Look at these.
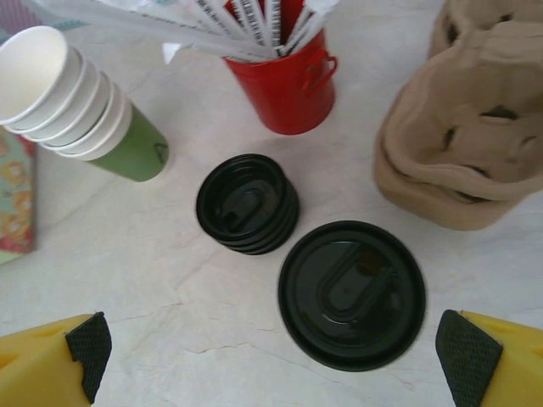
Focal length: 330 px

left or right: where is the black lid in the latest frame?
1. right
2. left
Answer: 1.
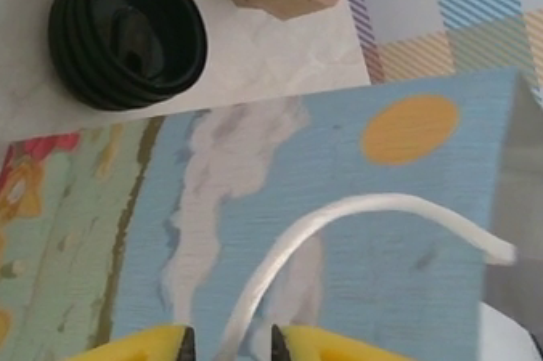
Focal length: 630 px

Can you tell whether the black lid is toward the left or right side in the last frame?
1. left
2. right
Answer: 1.
